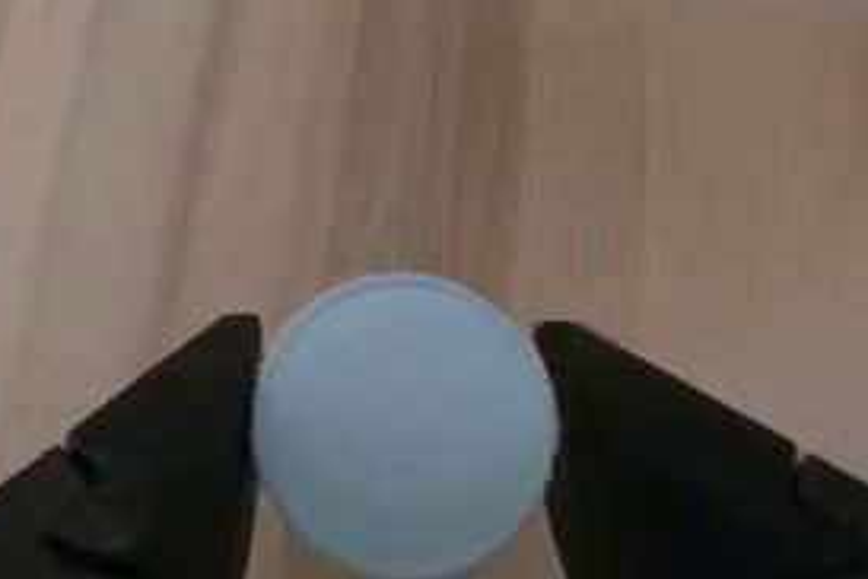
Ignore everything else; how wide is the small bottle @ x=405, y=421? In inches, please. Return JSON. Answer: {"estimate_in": 1.0}
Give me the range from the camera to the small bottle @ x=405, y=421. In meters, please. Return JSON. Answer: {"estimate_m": 0.090}
